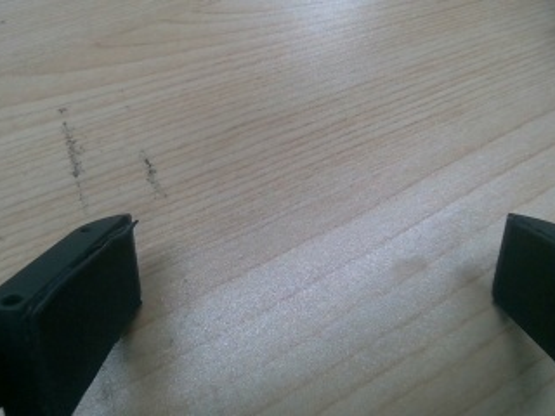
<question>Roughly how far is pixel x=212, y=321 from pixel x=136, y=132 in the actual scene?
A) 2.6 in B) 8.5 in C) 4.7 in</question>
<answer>A</answer>
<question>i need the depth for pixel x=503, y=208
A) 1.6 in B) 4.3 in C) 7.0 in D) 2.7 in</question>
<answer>B</answer>
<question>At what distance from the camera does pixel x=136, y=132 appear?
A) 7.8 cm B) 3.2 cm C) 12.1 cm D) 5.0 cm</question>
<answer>C</answer>
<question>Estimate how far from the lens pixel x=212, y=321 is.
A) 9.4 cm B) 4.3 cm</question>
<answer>A</answer>
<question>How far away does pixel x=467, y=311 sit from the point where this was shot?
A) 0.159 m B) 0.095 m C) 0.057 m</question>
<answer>B</answer>
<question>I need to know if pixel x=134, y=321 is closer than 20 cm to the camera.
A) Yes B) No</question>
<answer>A</answer>
